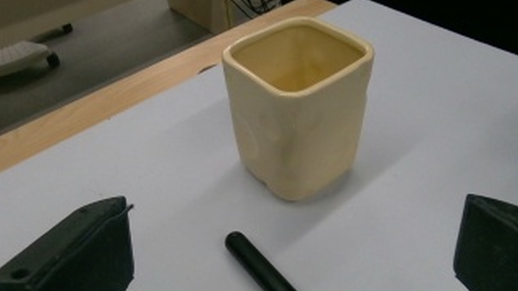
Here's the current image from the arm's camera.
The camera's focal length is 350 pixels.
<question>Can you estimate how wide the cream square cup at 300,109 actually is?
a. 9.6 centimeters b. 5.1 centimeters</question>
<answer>a</answer>
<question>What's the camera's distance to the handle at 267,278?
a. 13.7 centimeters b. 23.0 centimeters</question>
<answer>b</answer>
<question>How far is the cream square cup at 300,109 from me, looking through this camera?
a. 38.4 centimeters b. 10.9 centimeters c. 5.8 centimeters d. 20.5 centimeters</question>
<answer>d</answer>
